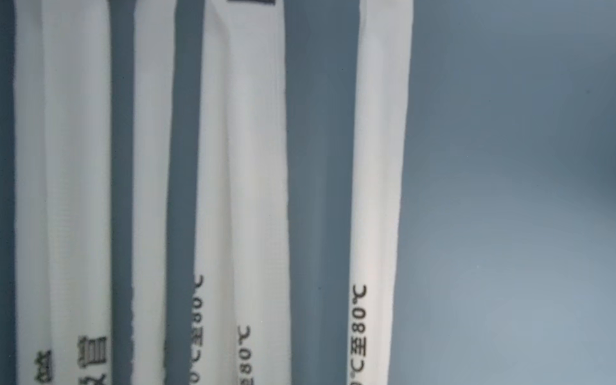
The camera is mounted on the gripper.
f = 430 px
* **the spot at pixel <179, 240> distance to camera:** 0.094 metres
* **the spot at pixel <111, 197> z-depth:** 0.094 metres
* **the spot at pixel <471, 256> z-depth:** 0.102 metres
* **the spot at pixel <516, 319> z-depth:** 0.102 metres
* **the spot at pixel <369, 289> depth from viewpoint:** 0.094 metres
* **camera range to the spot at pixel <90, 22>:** 0.094 metres
